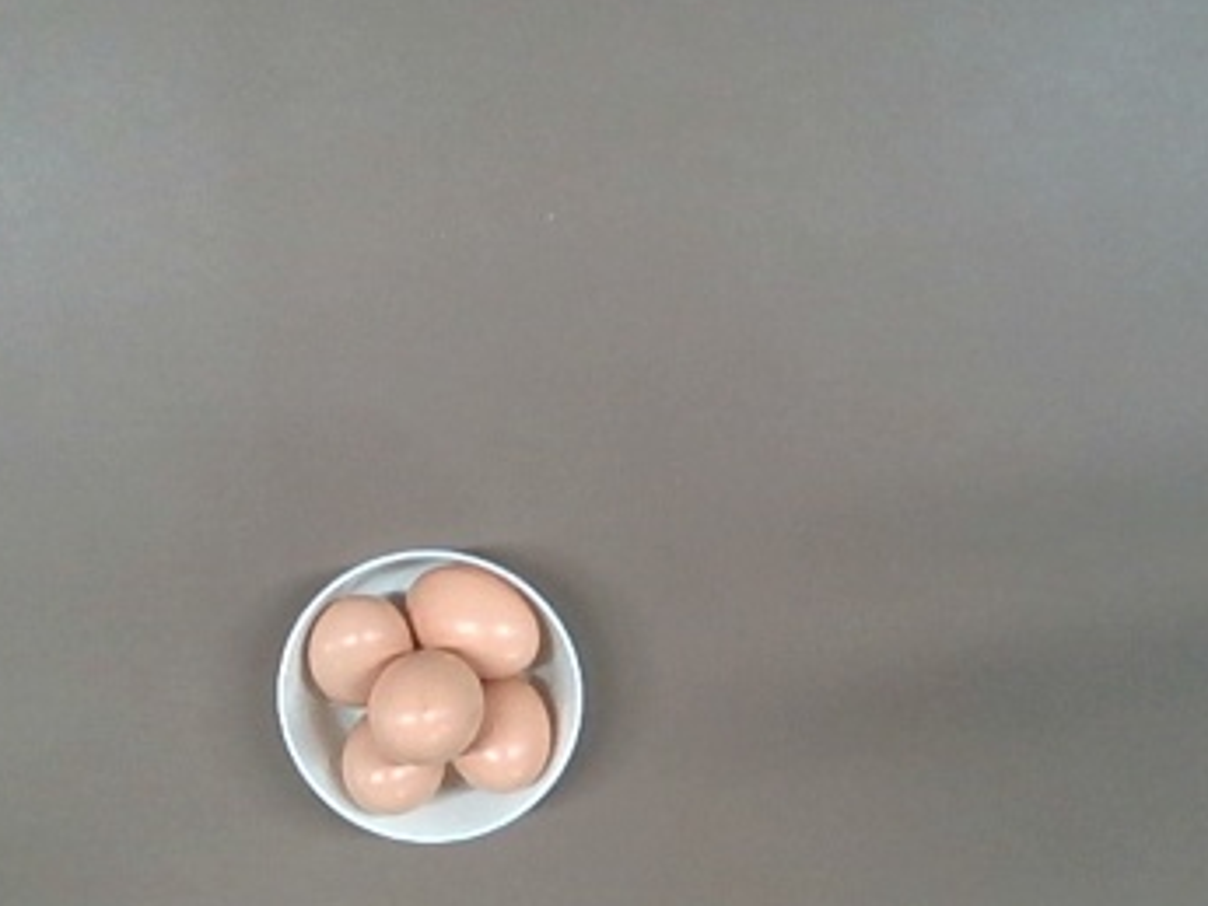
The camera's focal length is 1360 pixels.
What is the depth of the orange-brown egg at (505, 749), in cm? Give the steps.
True size: about 4.3 cm
Edge pixels: (490, 789), (530, 684)
Size in the image = sqrt((530 - 490)^2 + (789 - 684)^2) = 112 px
Distance = focal length * true size / size in the image = 1360 * 4.3 / 112 = 52.2 cm
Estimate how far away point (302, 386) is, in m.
0.556
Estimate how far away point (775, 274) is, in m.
0.550
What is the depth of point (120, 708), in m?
0.577
